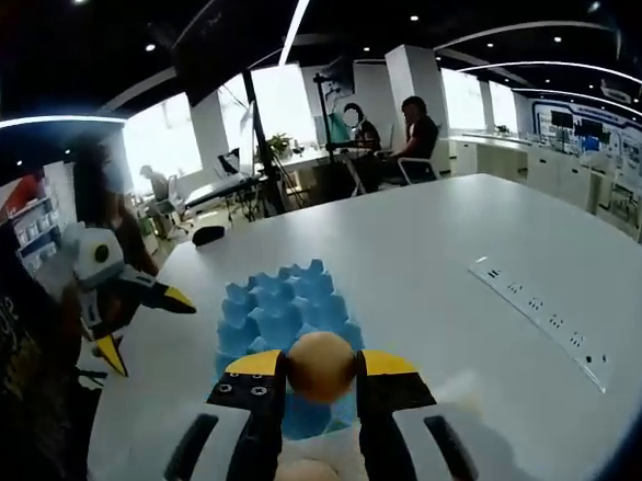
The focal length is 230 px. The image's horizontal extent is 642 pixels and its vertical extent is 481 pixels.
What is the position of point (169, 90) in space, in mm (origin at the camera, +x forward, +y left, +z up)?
(3173, 3064, 3063)

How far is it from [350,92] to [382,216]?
4.406 ft

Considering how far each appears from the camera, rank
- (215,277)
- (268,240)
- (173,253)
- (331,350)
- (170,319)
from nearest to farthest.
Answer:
(331,350), (170,319), (215,277), (268,240), (173,253)

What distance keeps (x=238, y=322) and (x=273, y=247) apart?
0.807 ft

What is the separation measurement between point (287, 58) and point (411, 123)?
130.39 inches

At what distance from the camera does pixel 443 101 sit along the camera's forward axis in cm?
336.2

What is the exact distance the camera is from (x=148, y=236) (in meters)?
2.812

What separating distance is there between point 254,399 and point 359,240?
0.389 metres

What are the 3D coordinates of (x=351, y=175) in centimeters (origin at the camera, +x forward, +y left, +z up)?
(221.1, -29.8, 64.0)

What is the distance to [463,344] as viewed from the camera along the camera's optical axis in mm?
188

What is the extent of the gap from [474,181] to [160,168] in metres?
5.093

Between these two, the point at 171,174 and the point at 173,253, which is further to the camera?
the point at 171,174

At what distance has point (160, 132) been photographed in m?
3.500

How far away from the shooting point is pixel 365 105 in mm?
3976

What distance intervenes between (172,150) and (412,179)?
4.440m

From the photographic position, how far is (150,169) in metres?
2.816

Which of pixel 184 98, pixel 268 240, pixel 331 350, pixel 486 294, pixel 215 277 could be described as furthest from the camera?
pixel 184 98

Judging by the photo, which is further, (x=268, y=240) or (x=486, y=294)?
(x=268, y=240)

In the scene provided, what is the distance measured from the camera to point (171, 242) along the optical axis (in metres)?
3.103

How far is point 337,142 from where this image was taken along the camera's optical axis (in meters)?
1.713

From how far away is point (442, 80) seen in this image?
3754 mm

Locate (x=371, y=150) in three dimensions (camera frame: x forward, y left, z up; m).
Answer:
(2.161, -0.512, 0.905)

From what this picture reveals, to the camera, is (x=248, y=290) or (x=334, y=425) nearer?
(x=334, y=425)
